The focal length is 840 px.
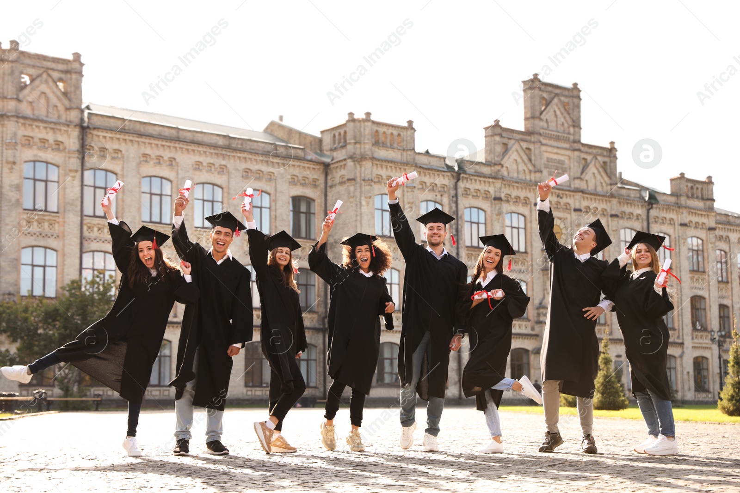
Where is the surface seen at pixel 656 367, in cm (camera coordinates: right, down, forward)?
(319, 135, 937)

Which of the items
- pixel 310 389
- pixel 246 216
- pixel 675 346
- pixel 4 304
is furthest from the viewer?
pixel 675 346

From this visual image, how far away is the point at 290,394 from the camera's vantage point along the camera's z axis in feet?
30.8

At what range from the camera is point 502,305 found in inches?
385

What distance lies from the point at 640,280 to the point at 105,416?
1544 cm

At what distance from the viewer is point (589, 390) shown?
9688 mm

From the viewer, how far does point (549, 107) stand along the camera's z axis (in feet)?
140

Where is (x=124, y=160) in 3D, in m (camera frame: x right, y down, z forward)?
(-9.34, -3.28, 31.97)

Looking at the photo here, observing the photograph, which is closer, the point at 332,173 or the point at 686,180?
the point at 332,173

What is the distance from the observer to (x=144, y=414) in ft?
76.3

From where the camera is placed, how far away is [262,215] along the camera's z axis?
34.9m

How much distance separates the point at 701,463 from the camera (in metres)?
8.41

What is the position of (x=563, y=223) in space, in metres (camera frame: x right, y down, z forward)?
(9.59, -1.15, 41.69)

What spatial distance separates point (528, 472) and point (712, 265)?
140 feet

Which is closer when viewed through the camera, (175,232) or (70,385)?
(175,232)

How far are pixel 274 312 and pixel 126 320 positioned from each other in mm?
1635

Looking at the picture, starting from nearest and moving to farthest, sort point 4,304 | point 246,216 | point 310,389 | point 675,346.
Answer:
1. point 246,216
2. point 4,304
3. point 310,389
4. point 675,346

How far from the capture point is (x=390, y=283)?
118ft

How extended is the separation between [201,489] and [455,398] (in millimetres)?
30631

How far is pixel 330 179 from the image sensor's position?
1442 inches

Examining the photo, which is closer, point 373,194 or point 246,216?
point 246,216

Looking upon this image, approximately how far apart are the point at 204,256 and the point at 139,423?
8261 millimetres

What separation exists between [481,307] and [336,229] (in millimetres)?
26871
